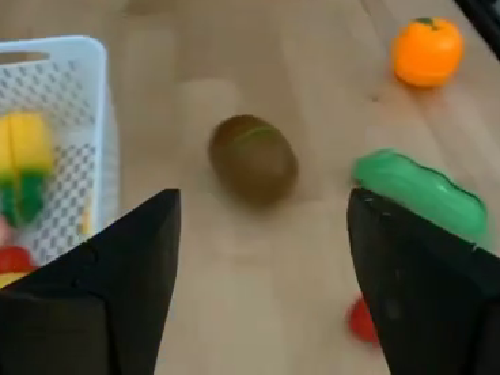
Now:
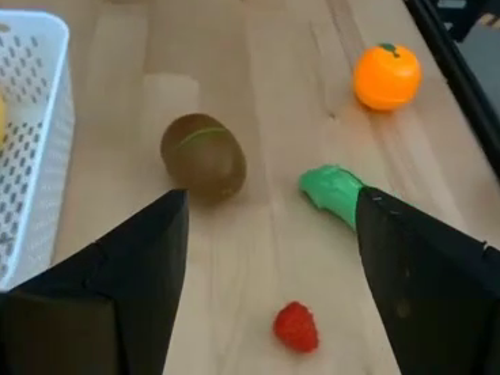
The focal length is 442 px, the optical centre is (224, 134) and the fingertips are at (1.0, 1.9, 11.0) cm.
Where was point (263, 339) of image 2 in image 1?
[338, 332]
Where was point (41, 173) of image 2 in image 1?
[96, 193]
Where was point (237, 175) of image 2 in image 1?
[290, 173]
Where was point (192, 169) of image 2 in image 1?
[244, 172]
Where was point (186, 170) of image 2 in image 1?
[239, 174]
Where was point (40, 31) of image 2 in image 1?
[76, 55]
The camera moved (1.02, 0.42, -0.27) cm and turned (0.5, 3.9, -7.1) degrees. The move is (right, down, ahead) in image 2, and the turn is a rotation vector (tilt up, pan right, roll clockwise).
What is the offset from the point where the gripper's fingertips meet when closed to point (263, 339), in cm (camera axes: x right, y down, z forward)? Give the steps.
Same point in image 1: (338, 332)
Lens distortion: small
Corrected for the turn = (338, 332) rotated by (-0.5, -3.9, 7.1) degrees = (282, 345)
Shift in x = 282 - 263 = 19 px
Pixels from centre = 282 - 224 = 58 px
Depth = (focal length * move right - pixels from centre * move ahead) / shift = (442 * 1.02 - 58 * (-0.27)) / 19 = (450.84 - (-15.66)) / 19 = 466.5 / 19 = 24.6 cm
Right of the camera = (x - centre x) * depth / focal length = (263 - 224) * 24.6 / 442 = 2.2 cm
Down from the camera = (y - centre y) * depth / focal length = (339 - 134) * 24.6 / 442 = 11.4 cm
Offset = (right, down, depth) - fingertips = (2.2, 11.4, 24.6) - (1.0, 1.9, 11.0) = (1.2, 9.5, 13.6) cm
If I closed now, would that point be between the fingertips? no
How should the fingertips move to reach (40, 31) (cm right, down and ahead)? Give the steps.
Same point in image 1: (76, 55)
Lens distortion: small, but the point shifts too little to triangulate reliably
Depth ≈ 28.8 cm
Right of the camera = (x - centre x) * depth / focal length = (40 - 224) * 28.8 / 442 = -12.0 cm
Down from the camera = (y - centre y) * depth / focal length = (31 - 134) * 28.8 / 442 = -6.7 cm
Offset = (right, down, depth) - fingertips = (-12.0, -6.7, 28.8) - (1.0, 1.9, 11.0) = (-13.0, -8.6, 17.8) cm
If I closed now, would that point be between the fingertips? no
